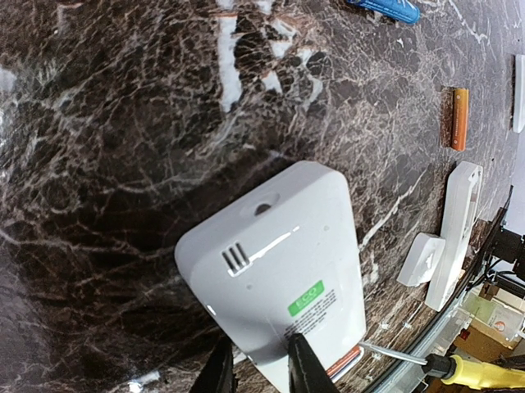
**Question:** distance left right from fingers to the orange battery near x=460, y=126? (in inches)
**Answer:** Right: 5.3 inches.

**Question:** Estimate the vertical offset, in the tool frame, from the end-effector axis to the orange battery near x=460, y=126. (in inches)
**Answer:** Up: 2.7 inches.

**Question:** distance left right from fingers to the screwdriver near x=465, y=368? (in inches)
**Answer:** Right: 4.8 inches.

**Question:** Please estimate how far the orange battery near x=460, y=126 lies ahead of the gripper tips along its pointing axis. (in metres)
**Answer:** 0.094 metres.

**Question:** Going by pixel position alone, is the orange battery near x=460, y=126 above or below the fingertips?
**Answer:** Above.

